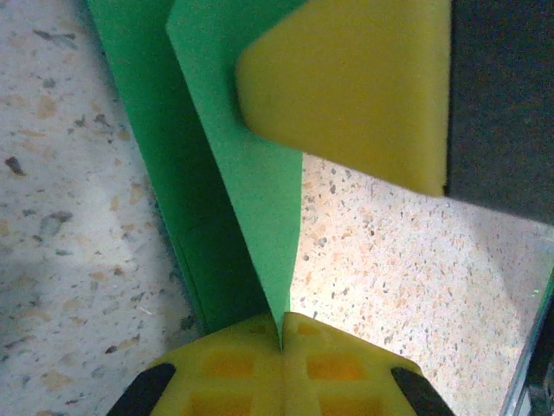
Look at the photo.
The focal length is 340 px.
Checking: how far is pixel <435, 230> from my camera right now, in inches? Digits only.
6.4

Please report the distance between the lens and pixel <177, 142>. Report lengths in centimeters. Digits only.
7.7

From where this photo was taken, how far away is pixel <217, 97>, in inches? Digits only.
2.8

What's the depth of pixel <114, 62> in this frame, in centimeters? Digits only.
6.8

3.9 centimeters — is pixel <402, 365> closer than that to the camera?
No.

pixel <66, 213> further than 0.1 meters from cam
No.

